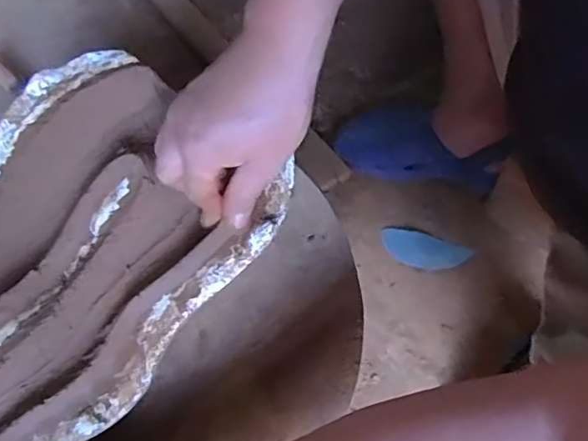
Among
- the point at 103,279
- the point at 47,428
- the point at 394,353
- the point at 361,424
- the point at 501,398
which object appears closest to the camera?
the point at 501,398

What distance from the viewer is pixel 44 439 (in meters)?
0.355

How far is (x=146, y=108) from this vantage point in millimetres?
469

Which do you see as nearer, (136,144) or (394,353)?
(136,144)

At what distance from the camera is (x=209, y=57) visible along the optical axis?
904 millimetres

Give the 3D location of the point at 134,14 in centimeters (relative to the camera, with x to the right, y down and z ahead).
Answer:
(-26.4, -34.0, 91.0)

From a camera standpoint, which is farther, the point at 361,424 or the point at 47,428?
the point at 47,428

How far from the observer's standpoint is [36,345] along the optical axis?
37.6 cm

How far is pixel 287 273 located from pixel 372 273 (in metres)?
0.321

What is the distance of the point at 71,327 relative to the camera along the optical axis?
1.293 ft

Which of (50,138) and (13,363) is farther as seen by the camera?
(50,138)

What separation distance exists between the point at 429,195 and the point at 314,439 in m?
0.518

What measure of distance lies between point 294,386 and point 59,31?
2.555 ft

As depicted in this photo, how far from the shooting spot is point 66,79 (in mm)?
451

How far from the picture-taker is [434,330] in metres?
0.704

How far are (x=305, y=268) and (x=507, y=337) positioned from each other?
0.356m

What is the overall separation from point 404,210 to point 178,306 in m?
0.448

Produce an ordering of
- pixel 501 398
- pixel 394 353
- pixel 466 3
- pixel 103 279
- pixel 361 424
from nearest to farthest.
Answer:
pixel 501 398
pixel 361 424
pixel 103 279
pixel 466 3
pixel 394 353

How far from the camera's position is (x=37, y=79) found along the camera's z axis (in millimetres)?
441

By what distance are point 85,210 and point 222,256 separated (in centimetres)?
11.5

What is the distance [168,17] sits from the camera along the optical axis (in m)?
0.908

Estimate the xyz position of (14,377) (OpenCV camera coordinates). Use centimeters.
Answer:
(-19.4, 10.9, 36.8)

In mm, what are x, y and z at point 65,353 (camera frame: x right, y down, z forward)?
(-167, 97, 389)
